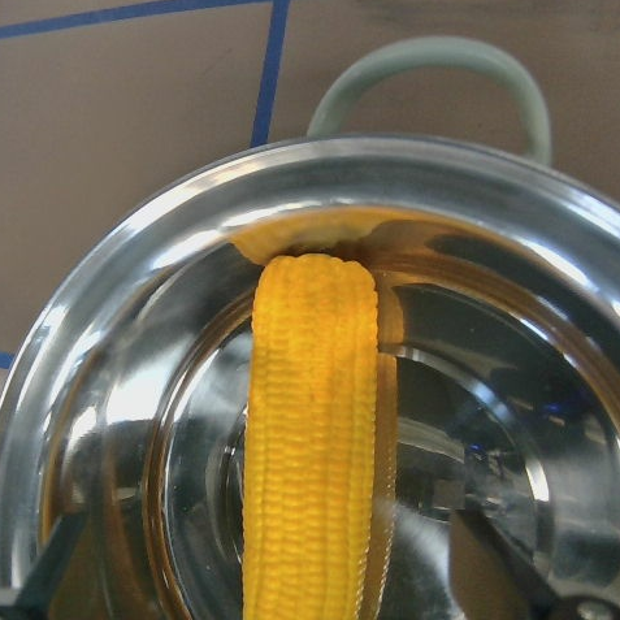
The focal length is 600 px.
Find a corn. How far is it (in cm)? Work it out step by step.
Location: (310, 438)
Edges: (246, 435), (373, 439)
Apparent size = √((373 - 246)² + (439 - 435)²) = 127 px
Real size ≈ 4.4 cm
Depth = focal length · real size / apparent size = 600 · 4.4 / 127 = 20.8 cm
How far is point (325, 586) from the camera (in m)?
0.199
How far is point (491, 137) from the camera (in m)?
0.288
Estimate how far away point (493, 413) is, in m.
0.230
